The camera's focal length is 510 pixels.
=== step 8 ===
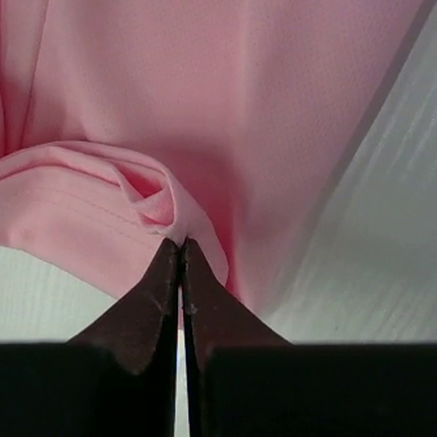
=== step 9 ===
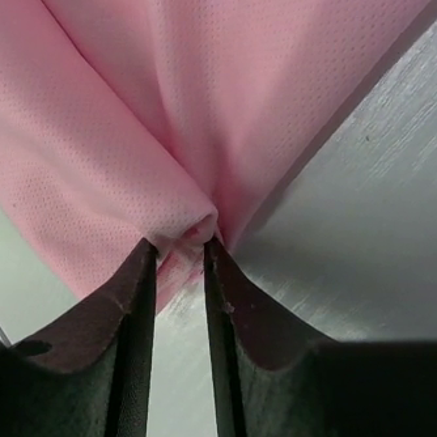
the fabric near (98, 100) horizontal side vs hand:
left
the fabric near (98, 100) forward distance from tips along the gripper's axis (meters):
0.035
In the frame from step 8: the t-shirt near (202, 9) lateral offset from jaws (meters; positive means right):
0.007
